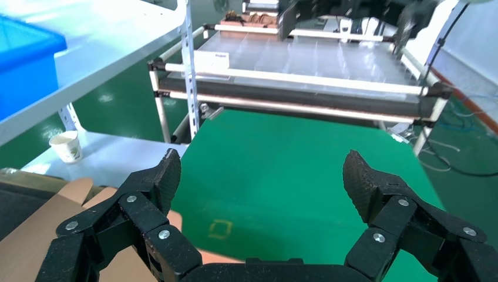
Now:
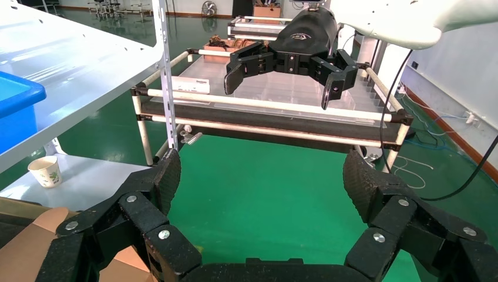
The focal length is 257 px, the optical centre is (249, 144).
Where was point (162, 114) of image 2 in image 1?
[181, 89]
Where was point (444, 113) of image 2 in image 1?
[473, 93]
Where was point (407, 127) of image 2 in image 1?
[444, 101]
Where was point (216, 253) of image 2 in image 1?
[247, 229]
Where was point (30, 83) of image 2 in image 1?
[50, 34]
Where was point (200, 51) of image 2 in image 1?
[216, 27]
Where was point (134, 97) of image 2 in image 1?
[151, 73]
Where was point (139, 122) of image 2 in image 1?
[157, 99]
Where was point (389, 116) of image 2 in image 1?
[426, 89]
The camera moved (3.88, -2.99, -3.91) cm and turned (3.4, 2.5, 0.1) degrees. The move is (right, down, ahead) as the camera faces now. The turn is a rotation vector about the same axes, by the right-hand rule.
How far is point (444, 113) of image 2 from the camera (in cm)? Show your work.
In image 1: (473, 93)
Lens distortion: small
Corrected for the turn = (473, 93) rotated by (-3.4, -2.5, -0.1) degrees = (452, 110)
Parallax in x = 452 − 444 = 8 px, too small to triangulate
Estimated depth ≈ 245.6 cm
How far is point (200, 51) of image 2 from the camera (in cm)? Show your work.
In image 1: (216, 27)
Lens distortion: small
Corrected for the turn = (216, 27) rotated by (-3.4, -2.5, -0.1) degrees = (205, 44)
Parallax in y = 44 − 51 = -7 px, too small to triangulate
Estimated depth ≈ 152.3 cm
